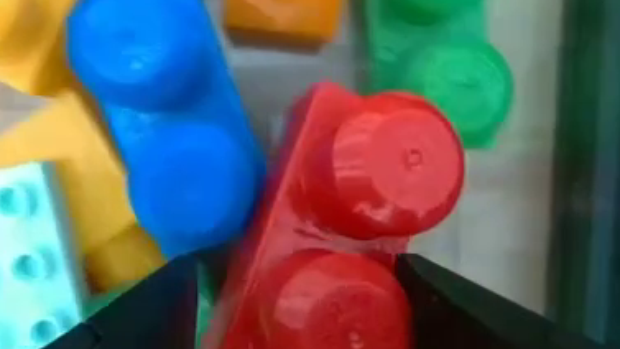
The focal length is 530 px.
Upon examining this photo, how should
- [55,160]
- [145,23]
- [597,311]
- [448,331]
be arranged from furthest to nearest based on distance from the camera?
[597,311], [55,160], [145,23], [448,331]

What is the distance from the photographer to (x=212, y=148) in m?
0.11

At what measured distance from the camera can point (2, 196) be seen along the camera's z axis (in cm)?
11.7

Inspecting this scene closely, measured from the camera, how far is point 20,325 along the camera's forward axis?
0.391 feet

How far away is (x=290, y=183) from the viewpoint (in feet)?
0.34

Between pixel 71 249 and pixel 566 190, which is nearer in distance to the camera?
pixel 71 249

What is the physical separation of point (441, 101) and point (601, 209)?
6.6 cm

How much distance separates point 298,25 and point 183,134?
0.05 metres

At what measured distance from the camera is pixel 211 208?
0.11 m

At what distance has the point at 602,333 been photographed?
0.16 meters

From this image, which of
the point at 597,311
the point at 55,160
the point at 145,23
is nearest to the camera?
the point at 145,23

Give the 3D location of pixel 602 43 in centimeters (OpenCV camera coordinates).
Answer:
(8.0, -3.6, 15.7)

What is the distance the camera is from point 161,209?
0.348ft

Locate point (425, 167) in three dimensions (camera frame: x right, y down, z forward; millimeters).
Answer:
(19, -1, 95)

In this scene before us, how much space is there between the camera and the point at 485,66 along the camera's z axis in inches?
5.18

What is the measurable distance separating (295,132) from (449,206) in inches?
1.29

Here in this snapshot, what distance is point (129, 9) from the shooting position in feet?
0.34

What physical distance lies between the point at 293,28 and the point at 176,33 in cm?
4.2

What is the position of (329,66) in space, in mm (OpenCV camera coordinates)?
(5, -33, 166)

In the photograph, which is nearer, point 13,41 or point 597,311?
point 13,41

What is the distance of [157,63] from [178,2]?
0.52 inches

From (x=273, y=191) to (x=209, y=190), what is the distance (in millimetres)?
14

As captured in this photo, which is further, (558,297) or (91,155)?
(558,297)
